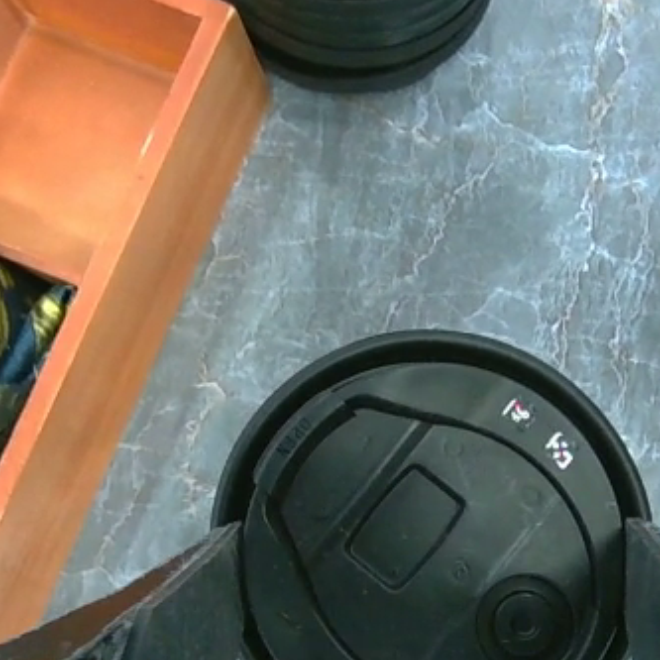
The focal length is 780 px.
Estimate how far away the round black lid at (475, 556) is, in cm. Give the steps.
Real size ≈ 7.8 cm
Edge pixels: (217, 518), (623, 579)
Apparent size = √((623 - 217)² + (579 - 518)²) = 411 px
Distance from the camera = focal length · real size / apparent size = 780 · 7.8 / 411 = 14.8 cm
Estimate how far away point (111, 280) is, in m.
0.211
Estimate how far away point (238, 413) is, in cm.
25.3
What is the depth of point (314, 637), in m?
0.143
